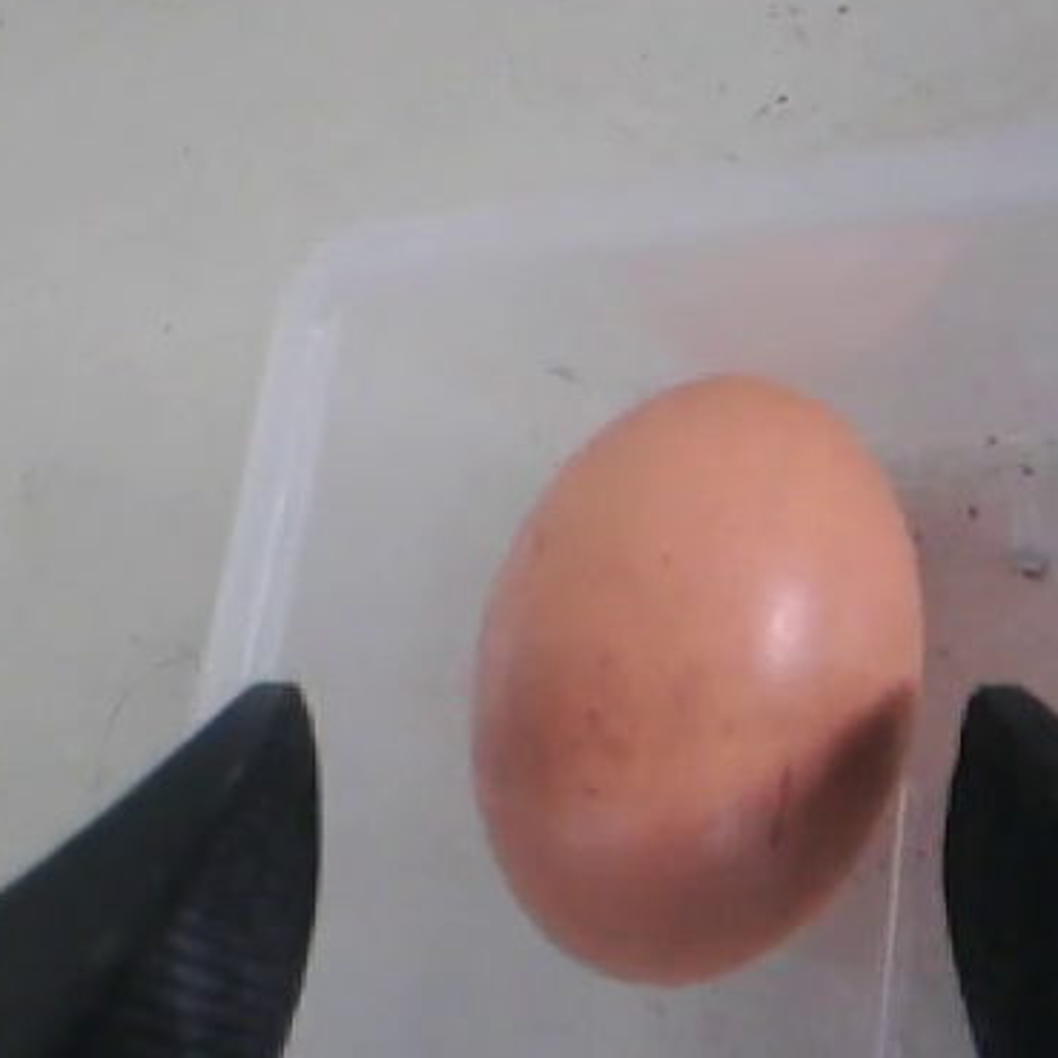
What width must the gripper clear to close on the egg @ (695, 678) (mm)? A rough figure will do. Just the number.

42

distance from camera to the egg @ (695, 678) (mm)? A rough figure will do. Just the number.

120

